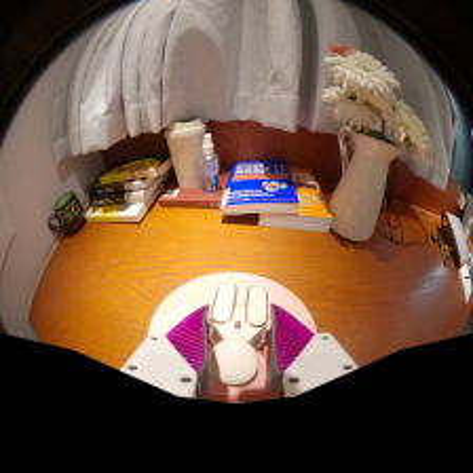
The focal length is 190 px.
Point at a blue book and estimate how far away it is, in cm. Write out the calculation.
Position in the image: (265, 186)
Edge pixels: (226, 187), (291, 185)
Size in the image = √((291 − 226)² + (187 − 185)²) = 65 px
Actual size ≈ 13.8 cm
Distance = focal length × actual size / size in the image = 190 × 13.8 / 65 = 40.3 cm
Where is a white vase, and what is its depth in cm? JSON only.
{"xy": [355, 203], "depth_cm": 29.4}
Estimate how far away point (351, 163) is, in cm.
28.5
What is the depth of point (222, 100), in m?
0.32
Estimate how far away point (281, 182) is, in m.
0.38
